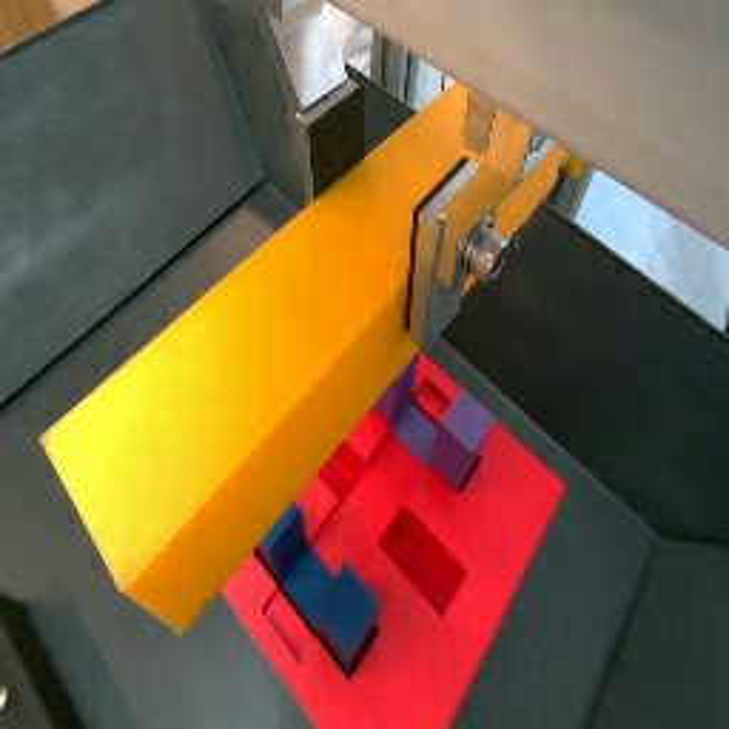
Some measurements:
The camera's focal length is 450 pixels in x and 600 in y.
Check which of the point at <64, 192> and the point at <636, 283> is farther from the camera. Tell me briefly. My answer is the point at <64, 192>.
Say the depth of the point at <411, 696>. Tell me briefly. Roughly 302 millimeters from the viewpoint.
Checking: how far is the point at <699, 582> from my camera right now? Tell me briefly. About 357 millimeters from the camera.
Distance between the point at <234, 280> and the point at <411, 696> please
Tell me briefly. Roughly 271 millimeters.
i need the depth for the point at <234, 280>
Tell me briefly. Its depth is about 120 millimeters.
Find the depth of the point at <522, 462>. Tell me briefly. Looks like 375 millimeters.
